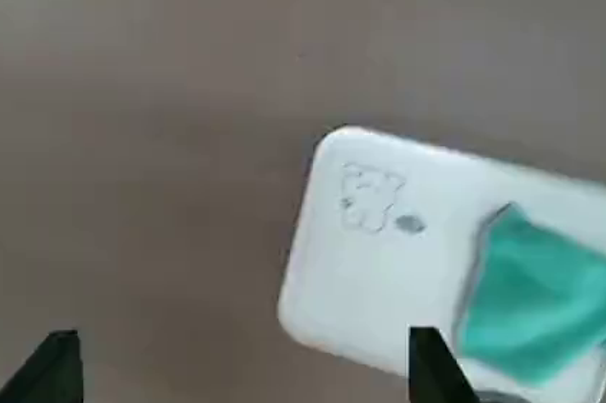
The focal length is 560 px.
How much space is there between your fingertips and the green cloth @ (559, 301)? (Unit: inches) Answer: Roughly 16.1 inches
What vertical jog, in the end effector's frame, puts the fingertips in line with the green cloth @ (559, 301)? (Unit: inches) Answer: Down by 4.8 inches
